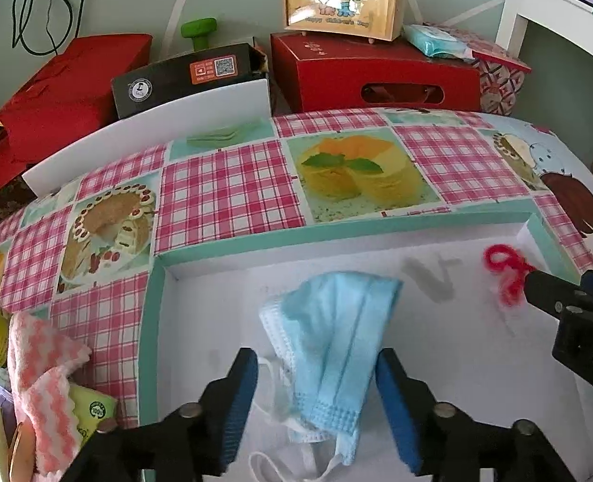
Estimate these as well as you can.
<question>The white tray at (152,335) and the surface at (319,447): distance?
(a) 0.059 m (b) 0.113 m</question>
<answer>(b) 0.113 m</answer>
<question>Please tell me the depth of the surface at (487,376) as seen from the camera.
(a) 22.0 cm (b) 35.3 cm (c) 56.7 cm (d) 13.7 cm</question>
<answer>(d) 13.7 cm</answer>
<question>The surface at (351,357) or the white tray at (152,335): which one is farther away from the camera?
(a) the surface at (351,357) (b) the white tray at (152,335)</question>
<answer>(b) the white tray at (152,335)</answer>
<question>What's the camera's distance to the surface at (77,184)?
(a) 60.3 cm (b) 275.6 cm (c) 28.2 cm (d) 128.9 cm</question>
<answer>(c) 28.2 cm</answer>
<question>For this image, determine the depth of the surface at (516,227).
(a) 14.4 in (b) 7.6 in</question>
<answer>(b) 7.6 in</answer>
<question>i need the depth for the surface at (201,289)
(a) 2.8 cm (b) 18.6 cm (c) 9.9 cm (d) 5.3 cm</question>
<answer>(b) 18.6 cm</answer>
